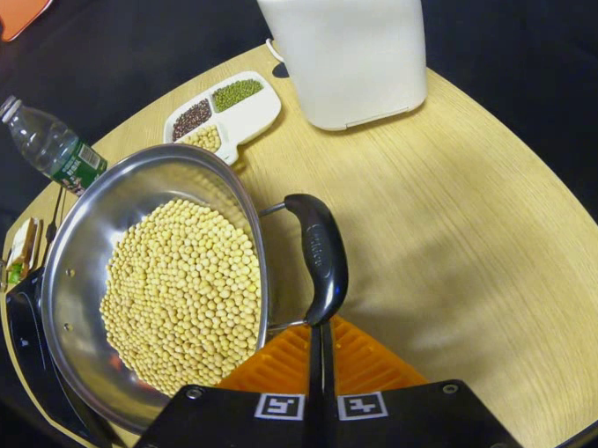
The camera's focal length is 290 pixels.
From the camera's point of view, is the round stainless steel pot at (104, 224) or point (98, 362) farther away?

The round stainless steel pot at (104, 224)

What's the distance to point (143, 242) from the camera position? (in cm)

About 28.9cm

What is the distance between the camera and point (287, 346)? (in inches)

About 4.2in

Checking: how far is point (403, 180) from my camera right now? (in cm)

About 24.0cm

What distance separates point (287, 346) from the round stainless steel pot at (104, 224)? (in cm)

About 30.1cm

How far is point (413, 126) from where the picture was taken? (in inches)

About 10.5in

